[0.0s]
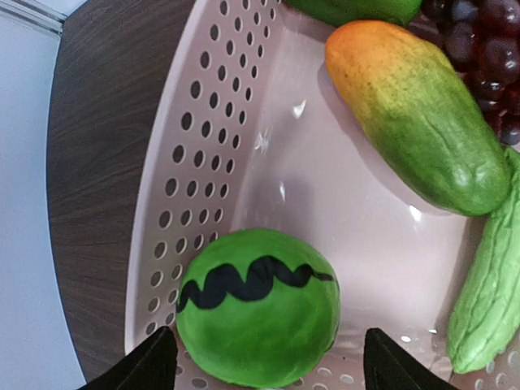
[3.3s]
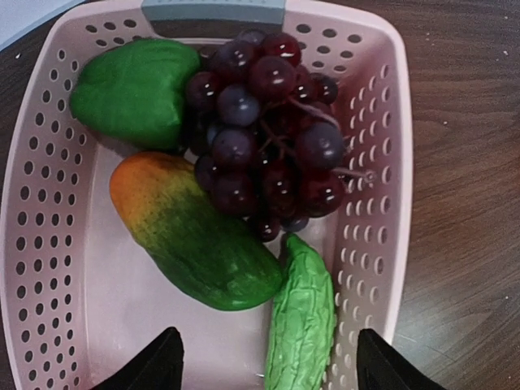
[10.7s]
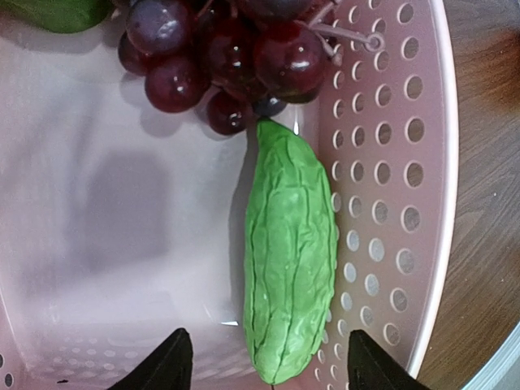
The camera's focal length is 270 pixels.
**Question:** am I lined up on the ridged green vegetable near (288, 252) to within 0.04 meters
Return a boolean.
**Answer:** true

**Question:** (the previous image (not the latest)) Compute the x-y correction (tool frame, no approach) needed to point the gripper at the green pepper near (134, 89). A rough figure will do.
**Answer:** left: 0.07 meters, up: 0.09 meters

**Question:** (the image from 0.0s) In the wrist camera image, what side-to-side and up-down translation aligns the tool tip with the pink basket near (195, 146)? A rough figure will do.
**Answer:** left: 0.04 meters, up: 0.06 meters

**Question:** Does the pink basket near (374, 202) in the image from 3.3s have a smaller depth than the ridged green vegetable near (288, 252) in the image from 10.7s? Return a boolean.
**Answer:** false

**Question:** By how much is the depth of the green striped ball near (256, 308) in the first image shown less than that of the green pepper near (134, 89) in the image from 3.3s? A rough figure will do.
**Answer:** 0.03 meters

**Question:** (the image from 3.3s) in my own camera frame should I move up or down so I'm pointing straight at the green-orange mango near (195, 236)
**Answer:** up

